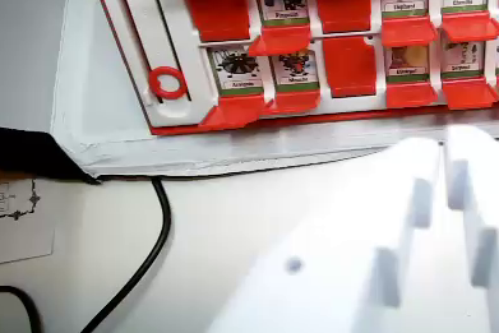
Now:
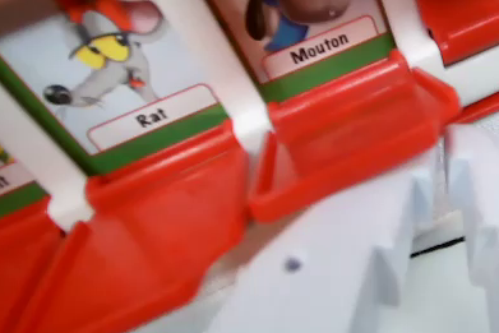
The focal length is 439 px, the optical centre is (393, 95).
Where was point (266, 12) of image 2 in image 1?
out of view
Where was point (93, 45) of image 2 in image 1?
out of view
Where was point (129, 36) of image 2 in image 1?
out of view
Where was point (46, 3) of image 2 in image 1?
out of view
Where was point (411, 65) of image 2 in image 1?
out of view
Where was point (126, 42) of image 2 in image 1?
out of view
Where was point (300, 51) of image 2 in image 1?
out of view
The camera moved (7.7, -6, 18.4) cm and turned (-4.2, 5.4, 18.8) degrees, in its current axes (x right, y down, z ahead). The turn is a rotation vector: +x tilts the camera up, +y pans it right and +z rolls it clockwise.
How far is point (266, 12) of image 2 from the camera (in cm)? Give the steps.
In image 1: out of view, so can't triangulate
Depth: about 7.5 cm
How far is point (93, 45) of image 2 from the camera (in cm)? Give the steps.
In image 1: out of view, so can't triangulate
Depth: about 7.0 cm
